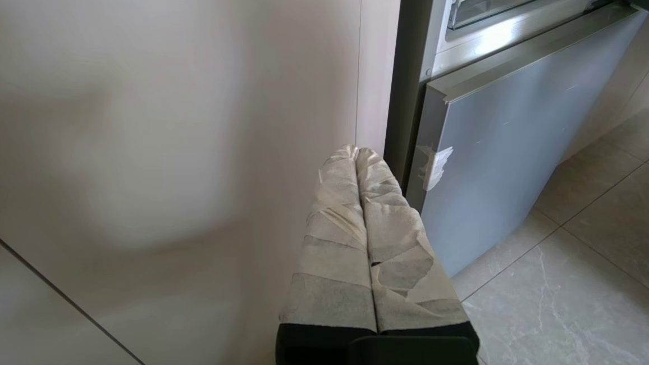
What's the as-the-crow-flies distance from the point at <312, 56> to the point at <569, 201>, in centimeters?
135.0 cm
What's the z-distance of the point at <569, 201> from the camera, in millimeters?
1394 mm
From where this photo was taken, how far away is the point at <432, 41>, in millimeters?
536 mm
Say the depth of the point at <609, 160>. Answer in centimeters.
152.0 cm
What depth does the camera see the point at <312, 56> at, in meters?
0.450 m
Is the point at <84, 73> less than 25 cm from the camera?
no
